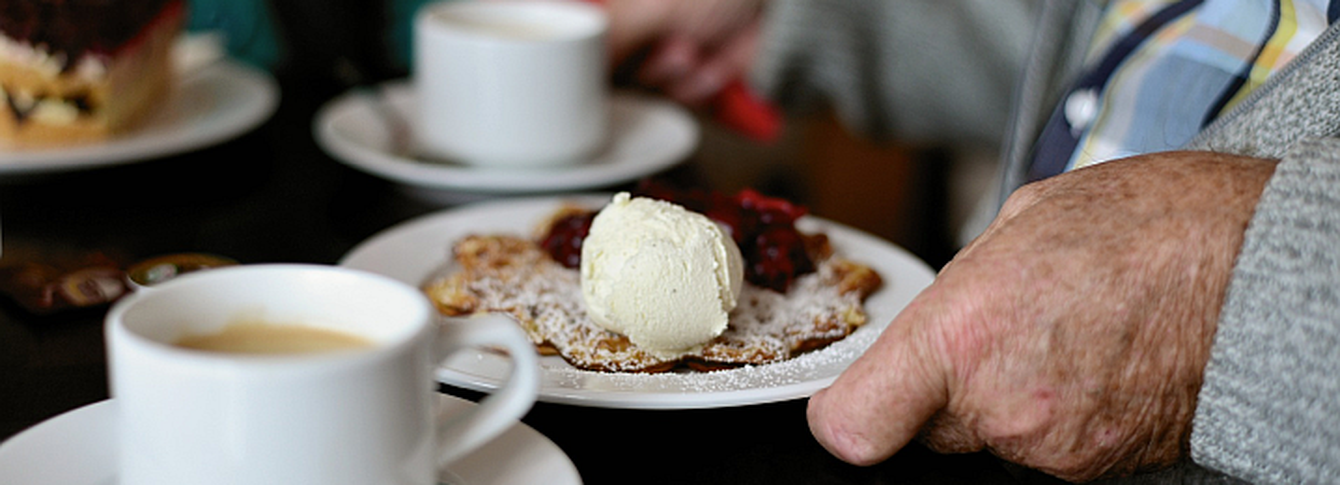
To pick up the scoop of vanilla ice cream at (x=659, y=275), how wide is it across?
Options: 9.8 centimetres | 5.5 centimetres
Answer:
5.5 centimetres
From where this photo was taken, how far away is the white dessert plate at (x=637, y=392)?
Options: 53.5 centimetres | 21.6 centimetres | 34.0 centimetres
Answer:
53.5 centimetres
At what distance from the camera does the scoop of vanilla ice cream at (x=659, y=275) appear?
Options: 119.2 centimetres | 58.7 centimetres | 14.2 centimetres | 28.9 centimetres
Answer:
58.7 centimetres
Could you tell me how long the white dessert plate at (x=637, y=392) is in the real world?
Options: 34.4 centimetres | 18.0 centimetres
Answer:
18.0 centimetres
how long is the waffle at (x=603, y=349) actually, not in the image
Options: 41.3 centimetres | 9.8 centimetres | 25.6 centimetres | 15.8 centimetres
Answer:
15.8 centimetres
